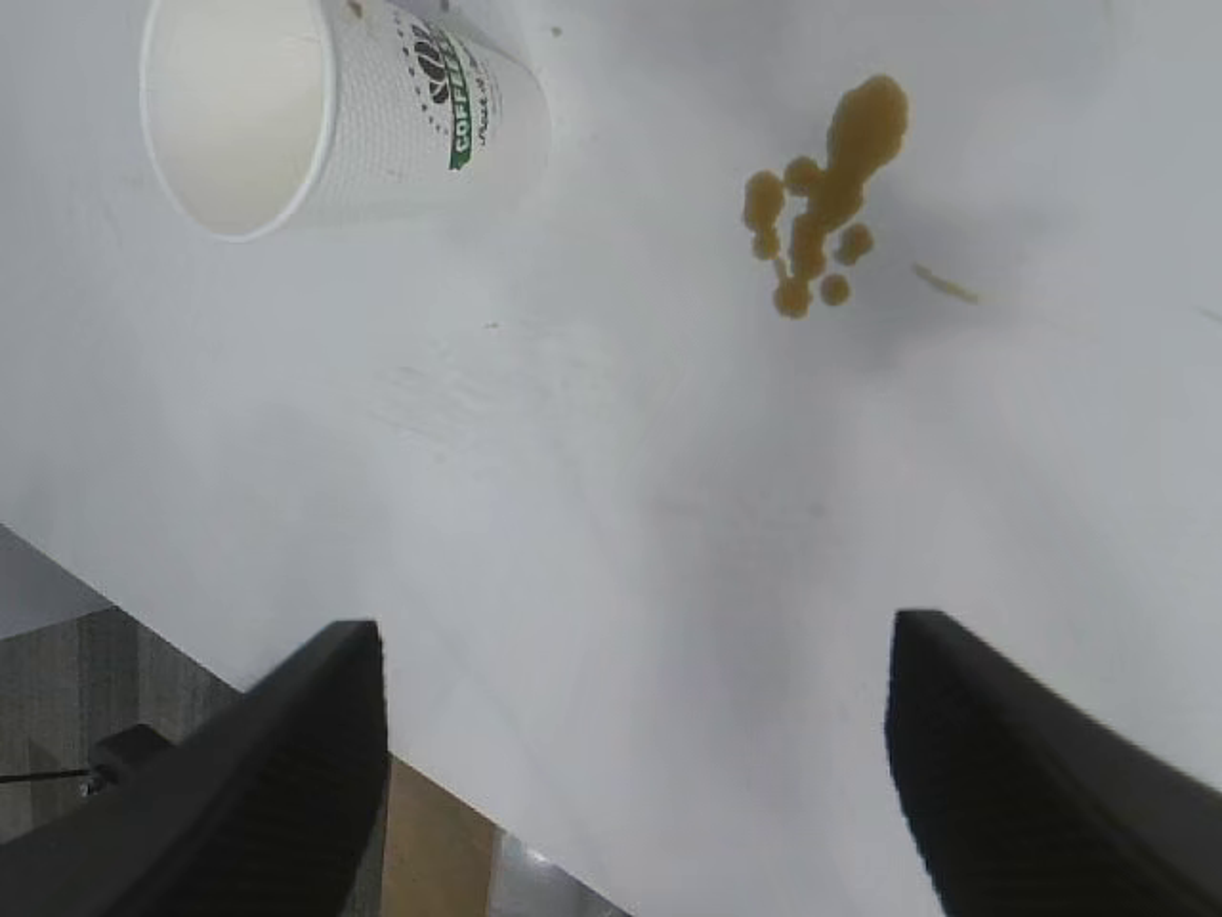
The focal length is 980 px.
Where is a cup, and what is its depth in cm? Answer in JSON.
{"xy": [294, 113], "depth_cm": 29.5}
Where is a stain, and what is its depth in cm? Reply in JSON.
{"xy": [867, 128], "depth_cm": 28.9}
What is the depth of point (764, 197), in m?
0.310
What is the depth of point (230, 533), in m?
0.474
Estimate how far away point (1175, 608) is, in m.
0.266
